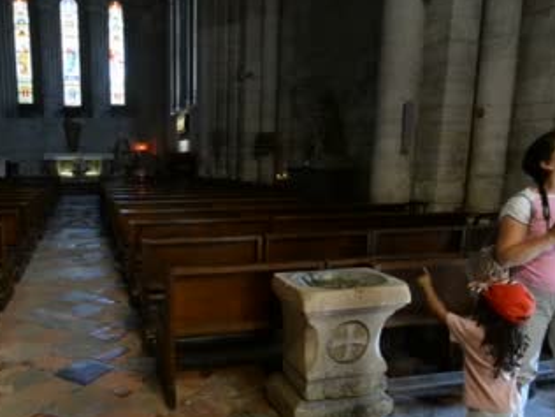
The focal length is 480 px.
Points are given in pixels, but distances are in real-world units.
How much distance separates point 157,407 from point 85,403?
19.4 inches

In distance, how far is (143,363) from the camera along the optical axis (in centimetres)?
369

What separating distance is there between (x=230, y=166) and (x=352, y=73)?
4917mm

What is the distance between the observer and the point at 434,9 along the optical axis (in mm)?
8143

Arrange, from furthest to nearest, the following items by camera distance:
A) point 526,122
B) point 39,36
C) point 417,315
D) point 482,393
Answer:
point 39,36 → point 526,122 → point 417,315 → point 482,393

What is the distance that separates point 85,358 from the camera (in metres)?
3.70

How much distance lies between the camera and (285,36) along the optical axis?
46.5ft

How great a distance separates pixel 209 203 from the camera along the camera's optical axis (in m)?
7.37

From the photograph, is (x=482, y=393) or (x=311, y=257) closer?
(x=482, y=393)

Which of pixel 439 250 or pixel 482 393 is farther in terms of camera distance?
pixel 439 250

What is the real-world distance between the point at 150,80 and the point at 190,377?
906 inches

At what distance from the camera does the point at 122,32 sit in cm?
2399

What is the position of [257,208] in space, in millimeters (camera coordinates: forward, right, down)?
(6871, -331, 8)

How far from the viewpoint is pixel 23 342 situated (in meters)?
3.89

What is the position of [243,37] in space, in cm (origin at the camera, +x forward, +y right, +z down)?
(1442, -112, -501)

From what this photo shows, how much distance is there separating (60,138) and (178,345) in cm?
2185

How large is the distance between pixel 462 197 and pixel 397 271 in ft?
17.0

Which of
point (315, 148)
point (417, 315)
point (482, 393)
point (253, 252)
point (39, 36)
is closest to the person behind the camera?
point (482, 393)

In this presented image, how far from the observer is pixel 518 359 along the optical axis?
221cm

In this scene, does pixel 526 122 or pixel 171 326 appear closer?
pixel 171 326

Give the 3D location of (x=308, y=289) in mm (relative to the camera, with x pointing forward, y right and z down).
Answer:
(2797, 156, 468)

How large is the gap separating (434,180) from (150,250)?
18.2 feet

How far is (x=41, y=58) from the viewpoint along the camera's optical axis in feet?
73.5
